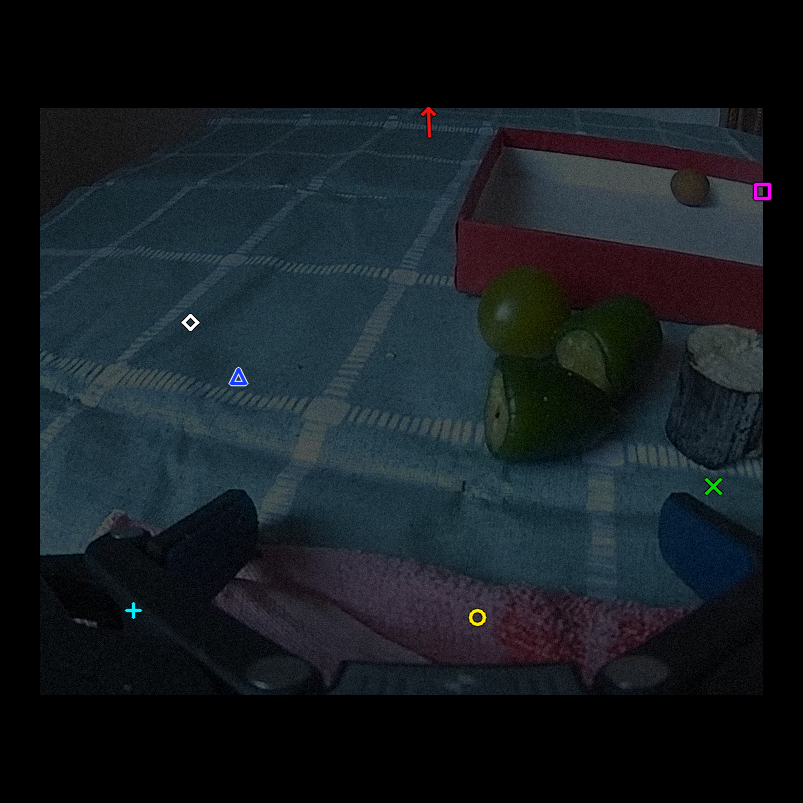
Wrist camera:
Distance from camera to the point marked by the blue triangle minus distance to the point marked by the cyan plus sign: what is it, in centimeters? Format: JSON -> {"answer_cm": 14.0}
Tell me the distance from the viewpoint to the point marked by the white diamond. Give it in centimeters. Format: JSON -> {"answer_cm": 24.7}
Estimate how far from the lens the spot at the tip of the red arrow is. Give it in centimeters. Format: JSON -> {"answer_cm": 61.7}
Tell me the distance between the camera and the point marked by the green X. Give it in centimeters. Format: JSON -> {"answer_cm": 16.7}
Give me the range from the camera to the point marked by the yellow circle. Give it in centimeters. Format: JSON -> {"answer_cm": 12.7}
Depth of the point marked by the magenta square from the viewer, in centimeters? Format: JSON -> {"answer_cm": 35.2}
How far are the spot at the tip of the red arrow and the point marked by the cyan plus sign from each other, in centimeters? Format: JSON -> {"answer_cm": 64.7}
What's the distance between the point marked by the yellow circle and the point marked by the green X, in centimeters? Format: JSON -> {"answer_cm": 9.0}
